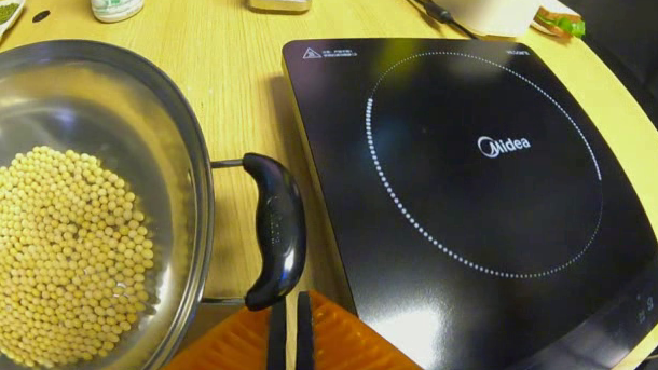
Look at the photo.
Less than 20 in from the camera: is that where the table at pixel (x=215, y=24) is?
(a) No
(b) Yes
(b)
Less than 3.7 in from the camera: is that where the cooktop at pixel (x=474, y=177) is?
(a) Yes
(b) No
(b)
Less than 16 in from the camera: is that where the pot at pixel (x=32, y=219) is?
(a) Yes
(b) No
(a)
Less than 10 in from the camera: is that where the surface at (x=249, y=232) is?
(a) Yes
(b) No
(a)
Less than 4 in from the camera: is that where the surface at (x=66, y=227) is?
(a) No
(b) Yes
(a)
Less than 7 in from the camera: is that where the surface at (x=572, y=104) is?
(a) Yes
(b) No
(b)
